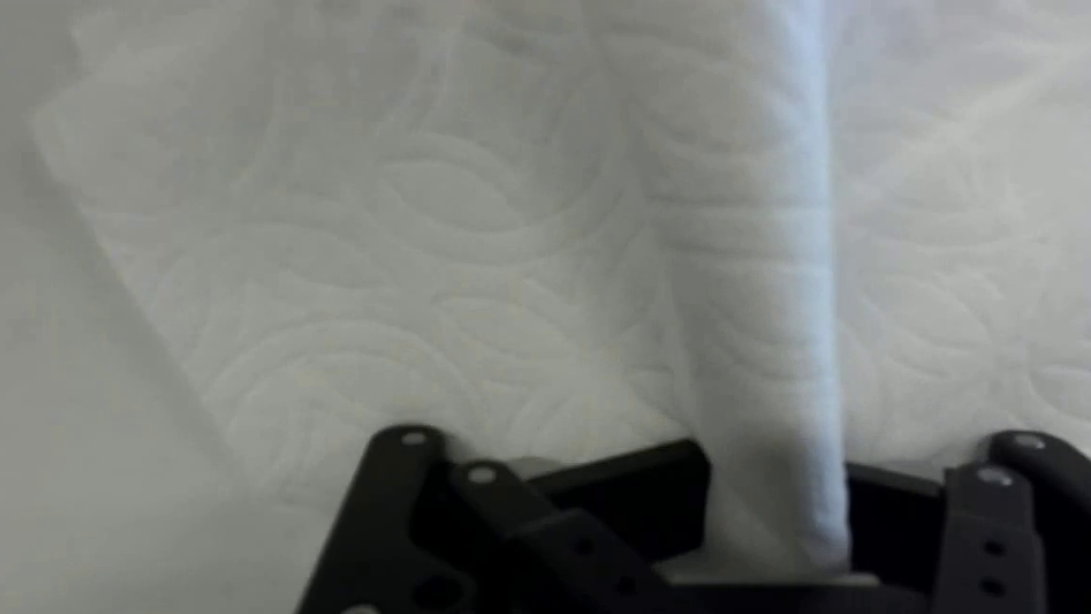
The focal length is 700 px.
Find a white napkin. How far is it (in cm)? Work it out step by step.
Position in the image: (457, 216)
Edges: (127, 286), (831, 286)
Span in the image = 831 − 127 = 704 px
Actual span ≈ 12.5 cm
Depth = focal length × actual span ÷ span in the image = 700 × 12.5 ÷ 704 = 12.4 cm
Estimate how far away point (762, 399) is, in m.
0.12
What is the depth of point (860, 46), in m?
0.12
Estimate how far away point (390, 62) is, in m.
0.12
